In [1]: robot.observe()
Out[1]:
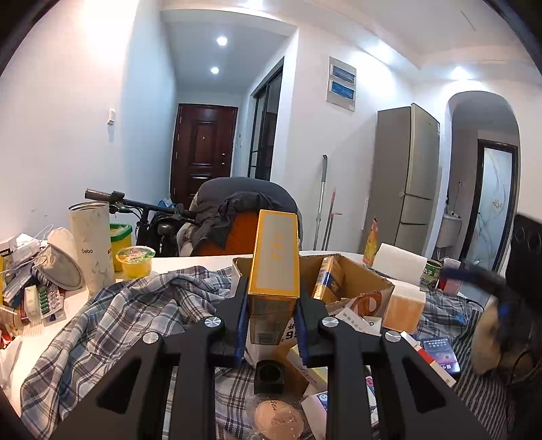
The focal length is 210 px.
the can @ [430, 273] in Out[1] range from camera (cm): 43.9
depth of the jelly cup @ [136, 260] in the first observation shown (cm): 33.8
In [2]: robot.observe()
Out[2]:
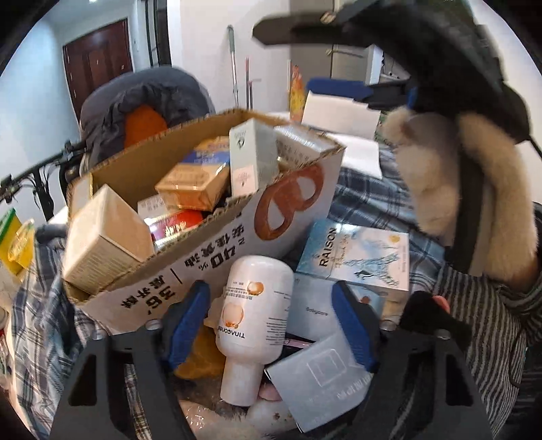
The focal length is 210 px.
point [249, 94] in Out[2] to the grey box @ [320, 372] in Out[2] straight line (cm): 166.1
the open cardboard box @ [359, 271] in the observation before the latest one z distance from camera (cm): 33.5
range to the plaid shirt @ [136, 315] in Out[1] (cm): 25.5
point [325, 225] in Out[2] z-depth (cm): 18.2
